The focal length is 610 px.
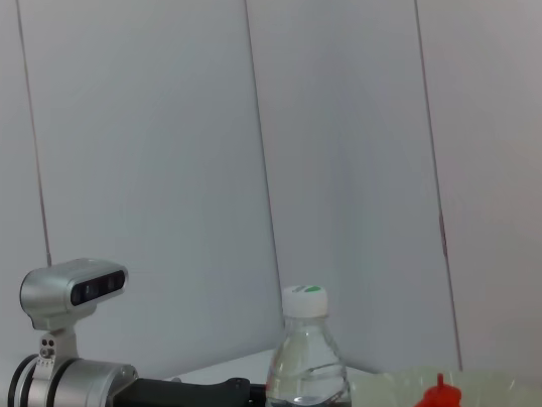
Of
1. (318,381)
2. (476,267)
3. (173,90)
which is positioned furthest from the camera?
(173,90)

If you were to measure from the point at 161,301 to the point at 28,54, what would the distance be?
410mm

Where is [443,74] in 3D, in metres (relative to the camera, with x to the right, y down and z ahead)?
(0.189, -0.142, 0.669)

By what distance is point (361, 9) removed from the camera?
2.548 ft

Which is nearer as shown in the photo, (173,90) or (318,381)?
(318,381)

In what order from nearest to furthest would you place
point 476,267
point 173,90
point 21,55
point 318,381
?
point 318,381, point 476,267, point 21,55, point 173,90

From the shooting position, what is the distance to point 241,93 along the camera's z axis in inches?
40.31

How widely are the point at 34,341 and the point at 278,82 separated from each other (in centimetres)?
52.5

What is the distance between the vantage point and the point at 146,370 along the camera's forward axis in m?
0.933

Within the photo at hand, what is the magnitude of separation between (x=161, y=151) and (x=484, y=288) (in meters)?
0.523

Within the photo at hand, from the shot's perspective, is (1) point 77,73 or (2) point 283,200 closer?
(1) point 77,73

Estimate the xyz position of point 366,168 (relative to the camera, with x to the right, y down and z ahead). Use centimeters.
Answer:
(12.6, -4.6, 80.4)

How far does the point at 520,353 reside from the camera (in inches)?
24.77

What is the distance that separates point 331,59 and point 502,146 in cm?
30.3

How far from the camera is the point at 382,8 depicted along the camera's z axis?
0.743 meters

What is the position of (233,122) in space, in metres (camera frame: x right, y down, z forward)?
(-0.063, -0.136, 1.015)

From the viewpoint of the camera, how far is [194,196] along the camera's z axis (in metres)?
0.977

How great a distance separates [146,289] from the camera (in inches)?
36.82

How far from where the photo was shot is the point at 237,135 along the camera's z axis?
1017mm

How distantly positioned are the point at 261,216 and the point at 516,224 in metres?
0.497

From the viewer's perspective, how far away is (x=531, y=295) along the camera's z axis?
0.610 m

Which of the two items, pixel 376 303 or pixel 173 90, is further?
pixel 173 90

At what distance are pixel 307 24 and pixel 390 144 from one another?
0.795ft
